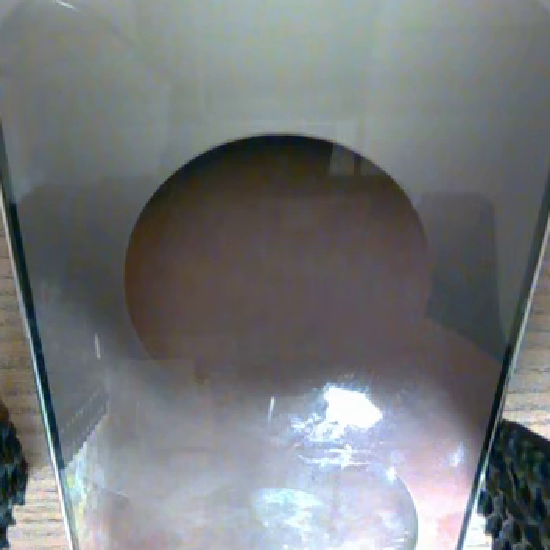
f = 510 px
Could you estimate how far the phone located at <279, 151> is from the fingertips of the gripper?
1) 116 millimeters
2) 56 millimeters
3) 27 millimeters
2
